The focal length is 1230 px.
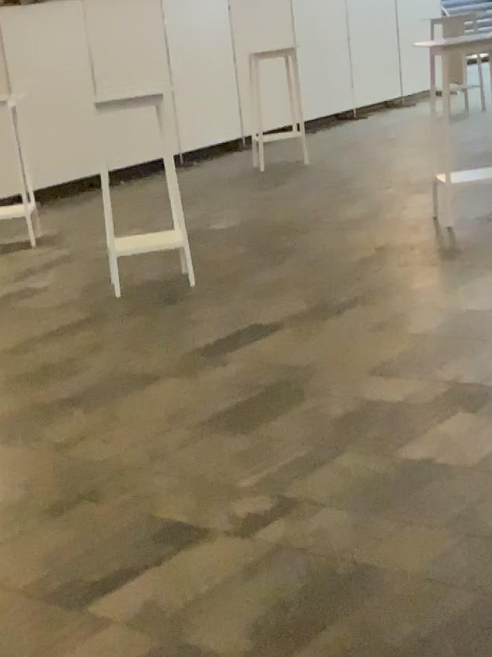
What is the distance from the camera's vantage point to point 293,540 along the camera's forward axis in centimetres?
366

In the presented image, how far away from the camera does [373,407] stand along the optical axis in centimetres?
467

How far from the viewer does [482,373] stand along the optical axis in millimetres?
4922

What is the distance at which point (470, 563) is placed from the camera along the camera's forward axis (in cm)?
342

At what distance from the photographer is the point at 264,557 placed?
357cm

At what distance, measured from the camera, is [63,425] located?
4.84m

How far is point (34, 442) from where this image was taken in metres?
4.69
